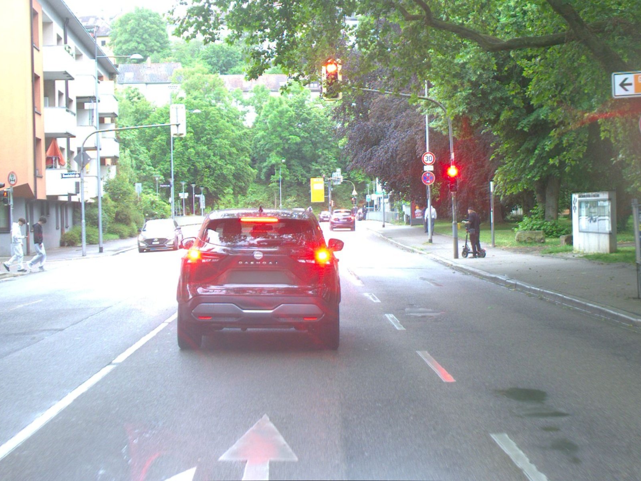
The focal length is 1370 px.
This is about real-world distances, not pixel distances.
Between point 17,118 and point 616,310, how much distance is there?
39.4 meters

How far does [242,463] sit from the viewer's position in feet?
27.9

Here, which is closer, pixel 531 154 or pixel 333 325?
pixel 333 325

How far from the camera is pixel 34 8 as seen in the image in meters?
56.2

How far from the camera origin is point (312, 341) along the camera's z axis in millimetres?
14516

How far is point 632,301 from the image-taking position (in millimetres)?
22121

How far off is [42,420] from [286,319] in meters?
4.69

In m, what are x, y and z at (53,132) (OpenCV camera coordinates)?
(-11.84, -4.74, 60.87)

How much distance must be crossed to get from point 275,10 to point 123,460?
25.7 metres

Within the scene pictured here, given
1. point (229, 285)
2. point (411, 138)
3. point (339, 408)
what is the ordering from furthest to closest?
1. point (411, 138)
2. point (229, 285)
3. point (339, 408)

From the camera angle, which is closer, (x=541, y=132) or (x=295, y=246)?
(x=295, y=246)

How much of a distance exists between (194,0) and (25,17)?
26010 mm

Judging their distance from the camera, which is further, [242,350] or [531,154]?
[531,154]

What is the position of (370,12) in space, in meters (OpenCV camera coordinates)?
(1.45, -6.59, 39.85)

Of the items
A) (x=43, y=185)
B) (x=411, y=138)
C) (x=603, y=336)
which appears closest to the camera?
(x=603, y=336)

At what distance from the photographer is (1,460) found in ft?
28.0

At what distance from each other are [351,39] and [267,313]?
26.9 meters

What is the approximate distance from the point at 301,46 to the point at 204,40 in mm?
2712

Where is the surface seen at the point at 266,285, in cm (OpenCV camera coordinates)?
(-57, 47, 1456)

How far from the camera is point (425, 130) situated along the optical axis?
76681mm

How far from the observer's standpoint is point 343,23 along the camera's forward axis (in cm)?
3459

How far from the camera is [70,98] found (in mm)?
66565

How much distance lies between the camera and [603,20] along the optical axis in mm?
33671
